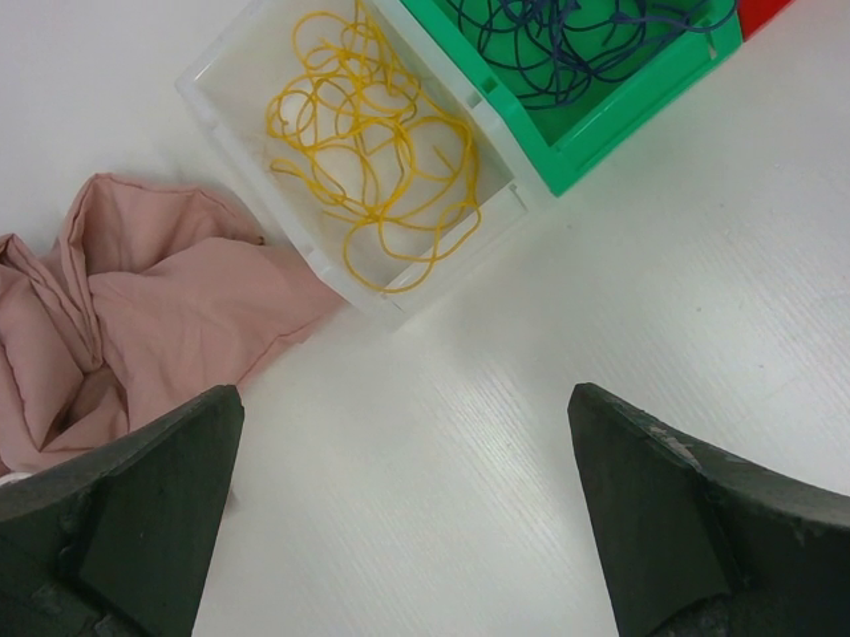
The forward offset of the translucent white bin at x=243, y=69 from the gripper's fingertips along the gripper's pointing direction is 9 inches.
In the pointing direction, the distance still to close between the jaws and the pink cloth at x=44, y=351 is 5 inches.
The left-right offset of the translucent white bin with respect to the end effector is 4 inches left.
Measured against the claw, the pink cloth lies left.
